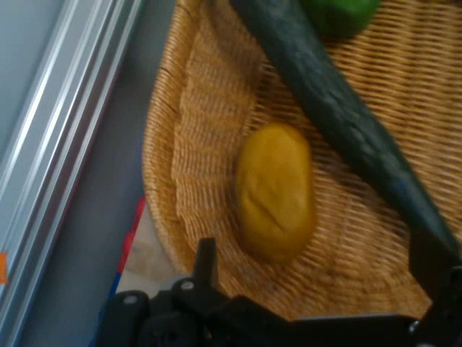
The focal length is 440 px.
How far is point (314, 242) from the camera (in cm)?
29.6
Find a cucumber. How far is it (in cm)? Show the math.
Location: (279, 24)
Edge pixels: (328, 141), (370, 111)
Span in pixels = √((370 - 328)² + (141 - 111)²) = 52 px
True span ≈ 3.2 cm
Distance from the camera = focal length × true span / span in pixels = 440 × 3.2 / 52 = 27.1 cm
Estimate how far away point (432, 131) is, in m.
0.29
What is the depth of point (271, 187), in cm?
27.5
